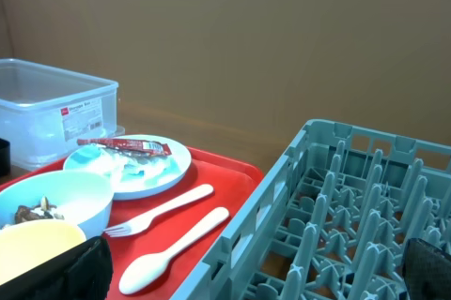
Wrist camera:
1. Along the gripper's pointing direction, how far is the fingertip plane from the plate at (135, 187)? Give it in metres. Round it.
0.28
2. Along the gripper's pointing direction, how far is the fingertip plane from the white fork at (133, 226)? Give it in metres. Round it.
0.21
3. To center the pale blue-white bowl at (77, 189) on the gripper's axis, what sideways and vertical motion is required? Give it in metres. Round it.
left 0.23 / down 0.14
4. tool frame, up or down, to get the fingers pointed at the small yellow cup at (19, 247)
down
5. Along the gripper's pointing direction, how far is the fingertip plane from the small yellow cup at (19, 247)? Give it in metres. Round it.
0.11
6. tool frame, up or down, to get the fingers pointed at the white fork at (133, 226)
down
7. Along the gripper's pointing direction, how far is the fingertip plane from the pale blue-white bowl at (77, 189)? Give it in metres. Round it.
0.25
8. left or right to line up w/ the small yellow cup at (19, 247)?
left
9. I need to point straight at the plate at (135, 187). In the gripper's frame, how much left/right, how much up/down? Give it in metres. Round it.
left 0.17 / down 0.16
